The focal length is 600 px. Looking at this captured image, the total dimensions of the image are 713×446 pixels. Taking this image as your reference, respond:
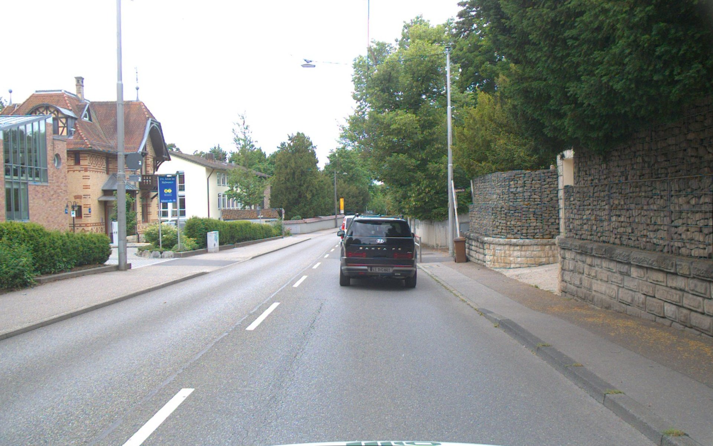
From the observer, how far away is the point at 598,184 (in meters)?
11.0

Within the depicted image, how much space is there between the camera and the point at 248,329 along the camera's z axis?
8.53 m

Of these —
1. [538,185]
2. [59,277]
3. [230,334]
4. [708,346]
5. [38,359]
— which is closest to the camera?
[708,346]

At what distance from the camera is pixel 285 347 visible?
734 centimetres

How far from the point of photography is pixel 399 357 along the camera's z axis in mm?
6937

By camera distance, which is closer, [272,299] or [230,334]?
[230,334]

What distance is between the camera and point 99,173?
43089 millimetres

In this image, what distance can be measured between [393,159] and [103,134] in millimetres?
26158

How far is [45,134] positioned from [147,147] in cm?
1333

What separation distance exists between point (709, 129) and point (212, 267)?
18666 mm

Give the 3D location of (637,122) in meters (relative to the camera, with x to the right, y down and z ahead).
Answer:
(3.75, -1.25, 8.15)

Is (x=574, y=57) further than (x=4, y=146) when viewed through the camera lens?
No

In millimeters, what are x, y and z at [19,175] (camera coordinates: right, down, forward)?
(-18987, -2318, 33231)

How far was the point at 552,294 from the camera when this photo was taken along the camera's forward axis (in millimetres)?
12596

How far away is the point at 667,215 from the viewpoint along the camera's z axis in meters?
8.49

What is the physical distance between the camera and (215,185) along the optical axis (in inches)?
3050

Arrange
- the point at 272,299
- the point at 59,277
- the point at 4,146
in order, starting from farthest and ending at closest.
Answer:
the point at 4,146, the point at 59,277, the point at 272,299

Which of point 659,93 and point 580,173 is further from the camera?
point 580,173

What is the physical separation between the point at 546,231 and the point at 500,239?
1.42 metres

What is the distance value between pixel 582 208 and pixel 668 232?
3.26 metres

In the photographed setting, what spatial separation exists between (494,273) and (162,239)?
17989 mm

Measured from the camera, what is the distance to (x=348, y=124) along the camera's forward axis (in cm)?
3677

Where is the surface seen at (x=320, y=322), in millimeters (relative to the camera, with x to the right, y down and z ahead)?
(-661, 1532, 9407)
